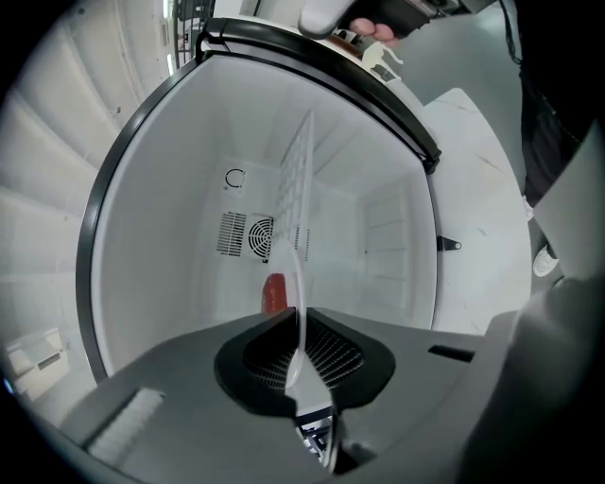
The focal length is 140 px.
* **pixel x=319, y=177 depth value:** 34.2 cm
* **range pixel x=183, y=147 to pixel x=269, y=147:** 16.8 cm
* **nearest to cam (pixel x=351, y=364|pixel x=345, y=155):** pixel x=351, y=364
* **pixel x=240, y=185 z-depth:** 27.7 cm
